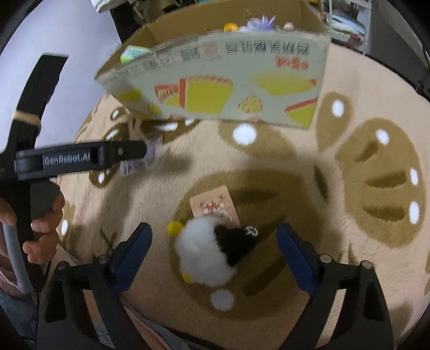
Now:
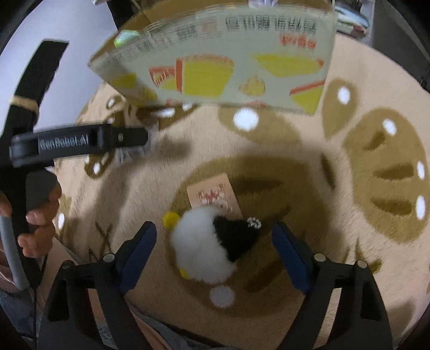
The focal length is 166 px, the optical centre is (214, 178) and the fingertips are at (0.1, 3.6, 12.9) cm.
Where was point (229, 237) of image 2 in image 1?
[229, 243]
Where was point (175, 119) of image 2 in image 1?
[178, 133]
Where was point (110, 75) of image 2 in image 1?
[116, 89]
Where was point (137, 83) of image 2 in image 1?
[142, 98]
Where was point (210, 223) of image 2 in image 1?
[211, 231]
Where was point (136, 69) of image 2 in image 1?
[141, 85]
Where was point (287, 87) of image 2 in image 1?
[282, 104]
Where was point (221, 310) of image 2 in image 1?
[221, 312]
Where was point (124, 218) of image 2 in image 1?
[129, 226]
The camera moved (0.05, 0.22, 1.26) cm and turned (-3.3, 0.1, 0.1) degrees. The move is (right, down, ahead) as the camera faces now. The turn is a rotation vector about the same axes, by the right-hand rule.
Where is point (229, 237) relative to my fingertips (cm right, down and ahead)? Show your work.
Match in image 1: (229, 243)
Lens distortion: small
Without the rotation = (229, 243) rotated by (3.3, -0.1, -0.1) degrees = (229, 232)
Shift in y = 232 - 237 = -5 px, too small to triangulate
Depth by eye: about 10.7 cm
Right of the camera = (x - centre x) * depth / focal length = (229 - 214) * 10.7 / 166 = 1.0 cm
Down from the camera = (y - centre y) * depth / focal length = (237 - 178) * 10.7 / 166 = 3.8 cm
From the fingertips = (right, down, depth) - fingertips = (1.0, 3.8, 10.7) - (0.1, 3.6, 12.9) = (0.9, 0.2, -2.2) cm
Between the fingers? yes
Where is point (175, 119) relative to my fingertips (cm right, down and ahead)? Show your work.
Match in image 1: (178, 133)
Lens distortion: small
Without the rotation = (178, 133) rotated by (3.3, -0.1, -0.1) degrees = (177, 123)
Shift in y = 123 - 119 = 4 px, too small to triangulate
Depth by eye: about 18.9 cm
Right of the camera: about -4.6 cm
Down from the camera: about -7.2 cm
From the fingertips = (right, down, depth) - fingertips = (-4.6, -7.2, 18.9) - (0.1, 3.6, 12.9) = (-4.7, -10.8, 6.0) cm
Between the fingers? no
